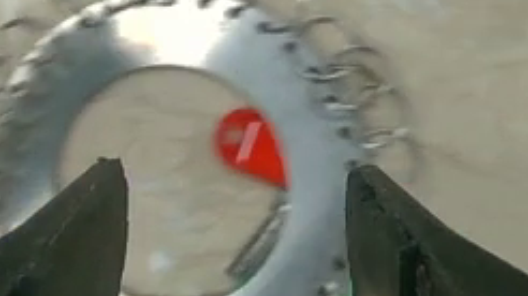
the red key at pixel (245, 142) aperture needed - 1.9cm
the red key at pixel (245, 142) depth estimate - 29.5cm
